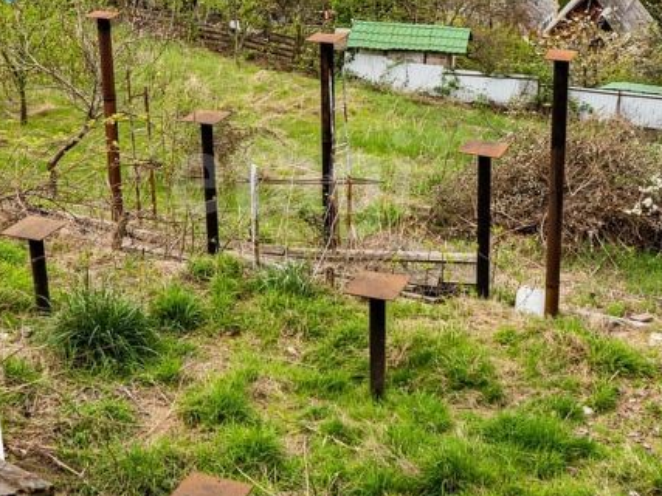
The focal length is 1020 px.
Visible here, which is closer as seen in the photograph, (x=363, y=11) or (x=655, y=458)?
(x=655, y=458)

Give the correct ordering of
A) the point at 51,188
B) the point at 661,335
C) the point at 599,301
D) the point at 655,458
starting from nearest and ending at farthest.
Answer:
the point at 655,458 < the point at 661,335 < the point at 599,301 < the point at 51,188

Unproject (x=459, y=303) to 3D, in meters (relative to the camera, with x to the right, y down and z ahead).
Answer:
(0.93, 0.39, 7.51)

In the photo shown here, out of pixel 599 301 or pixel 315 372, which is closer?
pixel 315 372

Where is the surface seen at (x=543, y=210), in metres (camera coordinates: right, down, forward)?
(2.46, -0.45, 11.89)

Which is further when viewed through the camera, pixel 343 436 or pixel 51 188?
pixel 51 188

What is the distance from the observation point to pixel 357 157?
1479cm

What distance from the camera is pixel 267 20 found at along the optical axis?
23.2m

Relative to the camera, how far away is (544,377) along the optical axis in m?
6.28

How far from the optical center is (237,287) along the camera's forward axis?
736 centimetres

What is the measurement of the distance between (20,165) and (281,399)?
7.71 m

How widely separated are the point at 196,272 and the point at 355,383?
77.3 inches

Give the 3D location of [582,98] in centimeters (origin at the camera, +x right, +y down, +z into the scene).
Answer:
(509, -305, 2066)

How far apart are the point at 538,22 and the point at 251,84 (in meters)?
15.8

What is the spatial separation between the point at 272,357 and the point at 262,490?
1558mm

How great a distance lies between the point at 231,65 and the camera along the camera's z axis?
69.5 ft

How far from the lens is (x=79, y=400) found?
18.7 feet

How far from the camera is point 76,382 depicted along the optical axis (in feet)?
19.4

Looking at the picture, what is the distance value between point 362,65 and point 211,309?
16749 mm

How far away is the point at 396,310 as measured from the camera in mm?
7198

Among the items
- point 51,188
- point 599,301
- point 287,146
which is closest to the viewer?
point 599,301

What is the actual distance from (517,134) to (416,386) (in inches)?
368

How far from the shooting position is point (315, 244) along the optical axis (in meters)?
9.52
